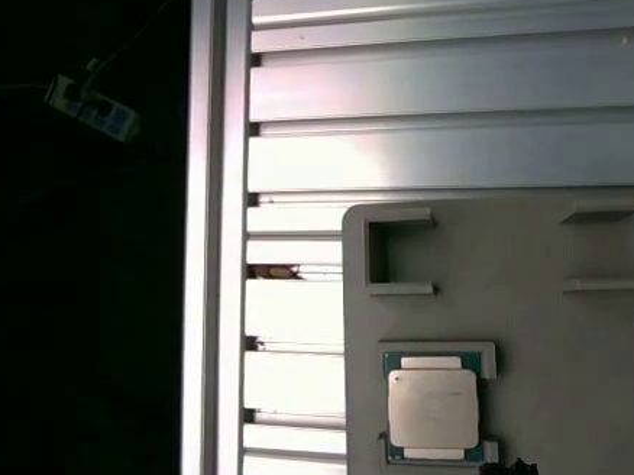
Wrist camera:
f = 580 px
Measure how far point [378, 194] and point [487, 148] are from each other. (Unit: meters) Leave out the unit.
0.060

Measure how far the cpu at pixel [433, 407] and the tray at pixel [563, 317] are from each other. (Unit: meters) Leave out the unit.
0.076

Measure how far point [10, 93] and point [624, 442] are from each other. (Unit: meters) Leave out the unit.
1.462

